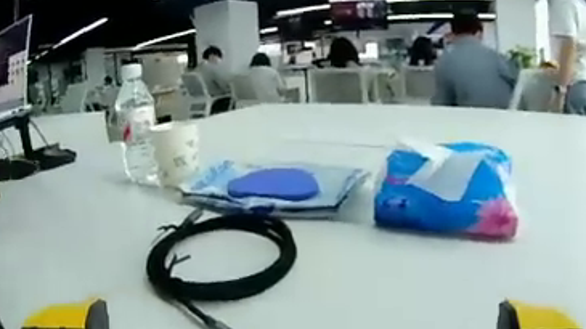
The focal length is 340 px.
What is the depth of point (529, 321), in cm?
7.2
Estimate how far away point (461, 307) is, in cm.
18.7
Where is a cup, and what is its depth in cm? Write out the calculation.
Location: (177, 140)
Endpoints: (154, 154), (198, 154)
Size in pixels = 198 - 154 = 44 px
True size: about 6.1 cm
Distance = focal length * true size / size in pixels = 340 * 6.1 / 44 = 47.1 cm
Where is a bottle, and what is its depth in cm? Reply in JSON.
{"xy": [134, 105], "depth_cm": 46.2}
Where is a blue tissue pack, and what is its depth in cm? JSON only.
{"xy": [305, 190], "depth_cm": 37.6}
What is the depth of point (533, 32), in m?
3.842
